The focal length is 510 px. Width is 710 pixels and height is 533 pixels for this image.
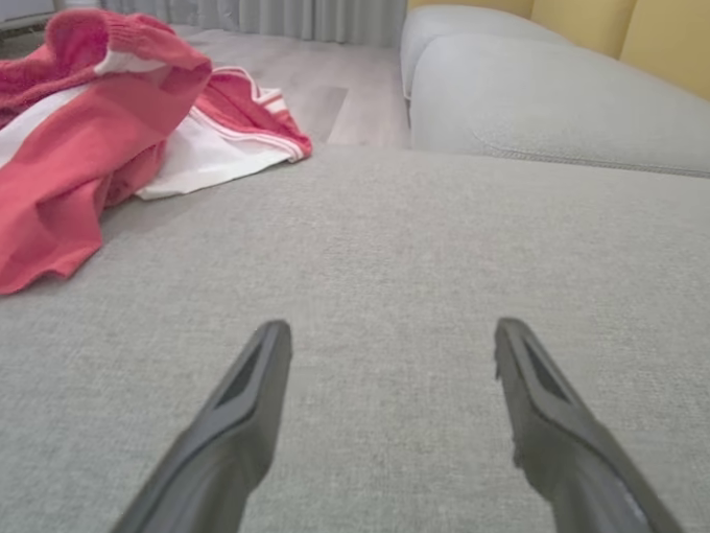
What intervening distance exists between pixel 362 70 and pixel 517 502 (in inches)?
111.37

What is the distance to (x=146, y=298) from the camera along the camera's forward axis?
0.243 m

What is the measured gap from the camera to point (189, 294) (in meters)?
0.246

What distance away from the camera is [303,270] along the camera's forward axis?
26.5 centimetres

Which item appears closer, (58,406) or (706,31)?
(58,406)

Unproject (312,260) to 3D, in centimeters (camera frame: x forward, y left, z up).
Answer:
(27.2, 2.2, 0.3)

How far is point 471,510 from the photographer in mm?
163

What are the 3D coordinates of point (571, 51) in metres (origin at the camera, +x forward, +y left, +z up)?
(1.276, -0.549, 0.545)

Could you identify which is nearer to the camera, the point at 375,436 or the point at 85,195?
the point at 375,436

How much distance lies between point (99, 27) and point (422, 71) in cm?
119.6

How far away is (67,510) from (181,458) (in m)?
0.121

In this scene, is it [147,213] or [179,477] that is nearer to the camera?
[179,477]

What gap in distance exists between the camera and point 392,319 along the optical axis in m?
0.234

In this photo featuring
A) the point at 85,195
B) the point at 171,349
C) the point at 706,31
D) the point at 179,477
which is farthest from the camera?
the point at 706,31

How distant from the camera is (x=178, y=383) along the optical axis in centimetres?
20.1

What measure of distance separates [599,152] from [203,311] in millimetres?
578

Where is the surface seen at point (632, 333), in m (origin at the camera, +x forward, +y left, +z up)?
(0.230, -0.131, -0.032)

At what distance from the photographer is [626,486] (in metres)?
0.063

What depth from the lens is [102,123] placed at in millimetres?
303

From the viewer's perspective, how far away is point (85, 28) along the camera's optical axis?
0.302 m

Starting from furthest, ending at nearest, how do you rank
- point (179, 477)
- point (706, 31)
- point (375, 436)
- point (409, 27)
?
point (409, 27) → point (706, 31) → point (375, 436) → point (179, 477)

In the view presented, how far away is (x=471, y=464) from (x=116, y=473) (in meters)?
0.121

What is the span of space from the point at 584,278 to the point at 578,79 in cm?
78.3
